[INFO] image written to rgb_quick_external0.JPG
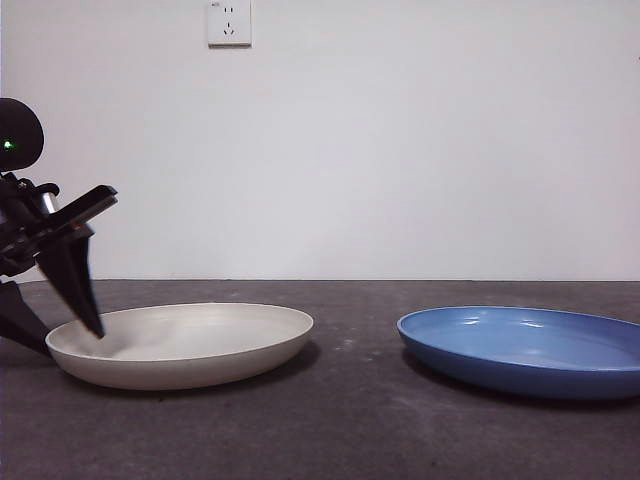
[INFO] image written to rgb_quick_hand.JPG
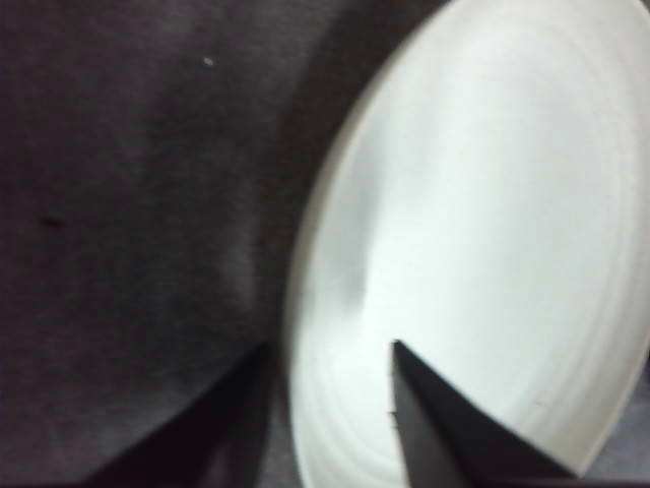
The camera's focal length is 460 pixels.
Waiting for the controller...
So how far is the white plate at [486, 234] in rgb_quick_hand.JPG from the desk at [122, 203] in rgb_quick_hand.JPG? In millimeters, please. 117 millimetres
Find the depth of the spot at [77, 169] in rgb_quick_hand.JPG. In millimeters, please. 94 millimetres
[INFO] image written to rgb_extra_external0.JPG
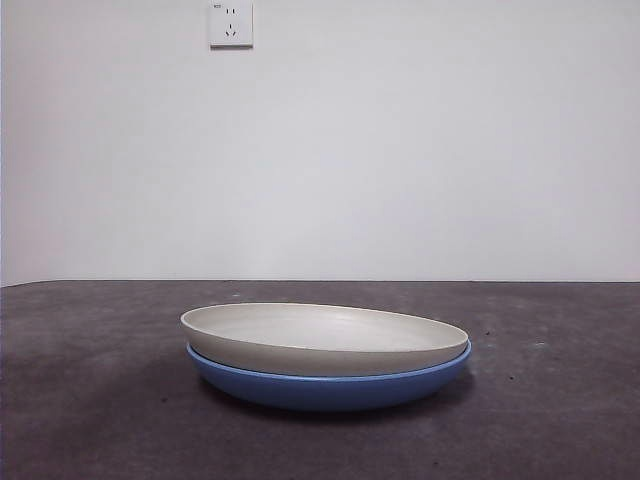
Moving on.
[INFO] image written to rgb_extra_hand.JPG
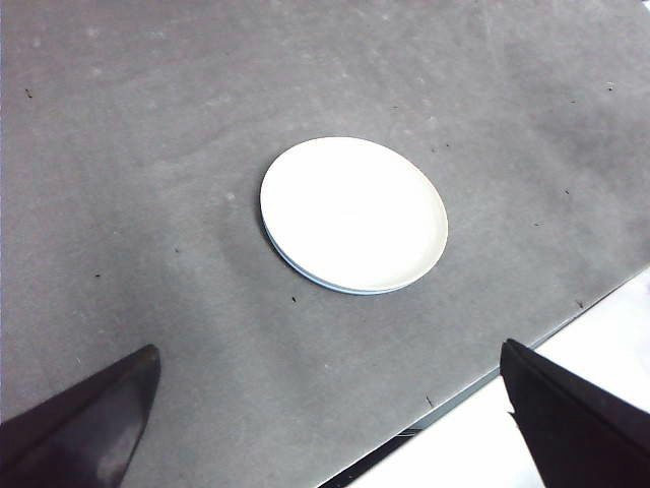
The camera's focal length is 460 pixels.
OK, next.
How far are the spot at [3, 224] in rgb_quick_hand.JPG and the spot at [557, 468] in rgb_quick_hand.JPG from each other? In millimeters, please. 106 millimetres
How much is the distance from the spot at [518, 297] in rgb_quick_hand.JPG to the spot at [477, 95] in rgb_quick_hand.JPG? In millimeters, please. 84 millimetres
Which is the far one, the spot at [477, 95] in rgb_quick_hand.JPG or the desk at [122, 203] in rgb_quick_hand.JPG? the spot at [477, 95] in rgb_quick_hand.JPG
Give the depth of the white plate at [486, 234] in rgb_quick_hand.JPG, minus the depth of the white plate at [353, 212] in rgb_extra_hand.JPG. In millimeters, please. -348 millimetres
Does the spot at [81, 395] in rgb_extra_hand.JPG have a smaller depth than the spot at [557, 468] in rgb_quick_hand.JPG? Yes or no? no
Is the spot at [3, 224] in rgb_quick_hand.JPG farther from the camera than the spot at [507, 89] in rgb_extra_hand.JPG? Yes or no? no
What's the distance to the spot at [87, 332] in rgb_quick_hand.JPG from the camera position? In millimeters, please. 102 millimetres
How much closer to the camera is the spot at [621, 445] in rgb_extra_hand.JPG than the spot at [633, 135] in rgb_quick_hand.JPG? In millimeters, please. 120 millimetres
